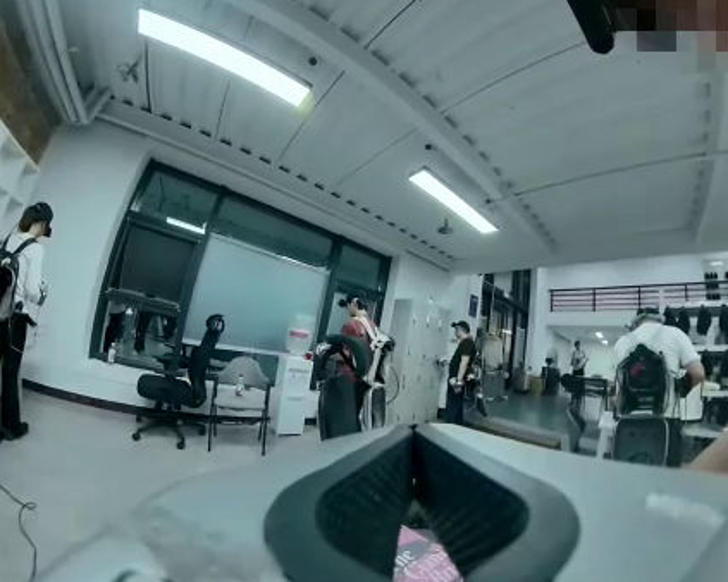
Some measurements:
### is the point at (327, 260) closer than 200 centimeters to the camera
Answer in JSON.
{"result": false}

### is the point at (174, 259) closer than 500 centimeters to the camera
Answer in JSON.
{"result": true}

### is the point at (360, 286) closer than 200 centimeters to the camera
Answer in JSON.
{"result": false}

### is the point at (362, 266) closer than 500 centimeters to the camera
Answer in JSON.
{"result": true}

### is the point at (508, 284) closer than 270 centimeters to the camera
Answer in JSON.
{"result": false}

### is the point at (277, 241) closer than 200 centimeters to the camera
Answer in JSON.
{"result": false}

